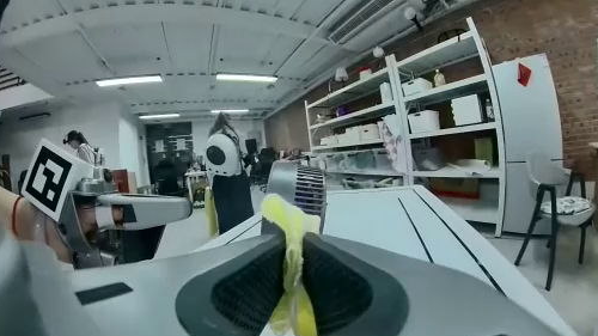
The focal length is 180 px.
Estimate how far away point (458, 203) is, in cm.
159.0
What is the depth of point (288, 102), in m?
5.289
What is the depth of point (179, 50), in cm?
258.8
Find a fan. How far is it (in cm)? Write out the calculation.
Pixel: (298, 188)
Opposite edges: (271, 169), (325, 202)
Apparent size = √((325 - 271)² + (202 - 169)²) = 63 px
Real size ≈ 8.8 cm
Depth = focal length · real size / apparent size = 180 · 8.8 / 63 = 25.1 cm
